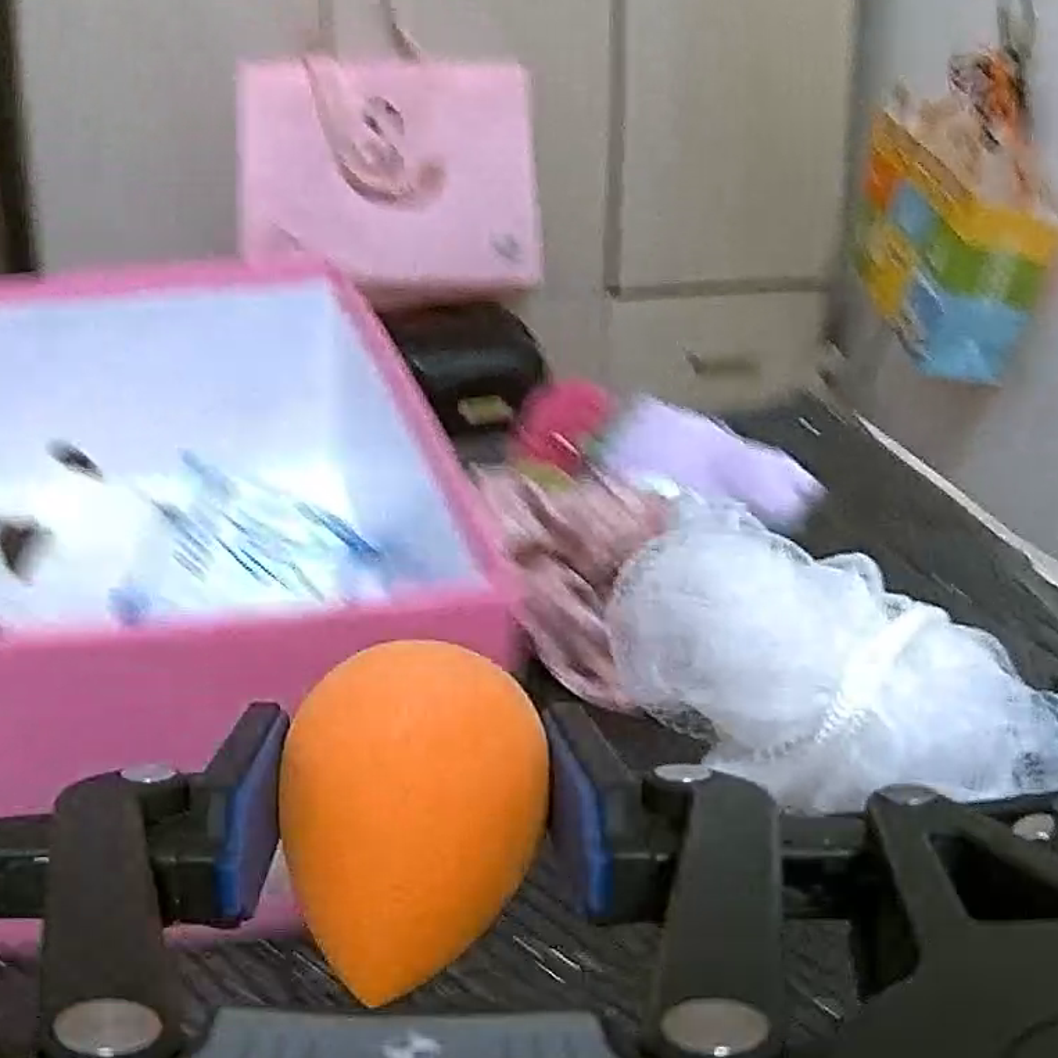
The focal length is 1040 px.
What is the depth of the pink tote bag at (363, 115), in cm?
112.9
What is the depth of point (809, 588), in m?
0.183
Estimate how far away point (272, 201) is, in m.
1.054
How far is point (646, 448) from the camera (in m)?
0.477
